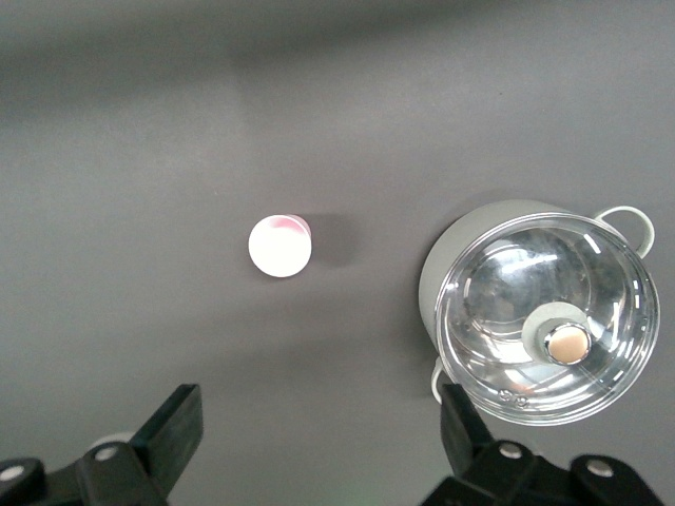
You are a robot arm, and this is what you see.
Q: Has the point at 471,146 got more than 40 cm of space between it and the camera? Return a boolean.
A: True
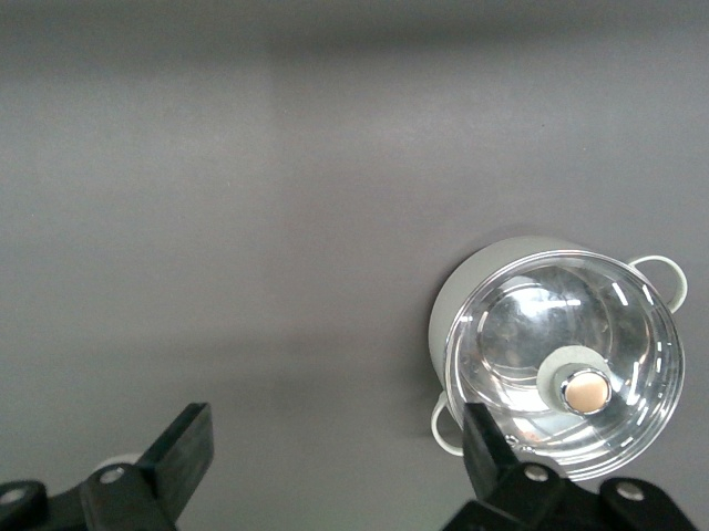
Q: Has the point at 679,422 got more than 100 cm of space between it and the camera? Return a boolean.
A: False
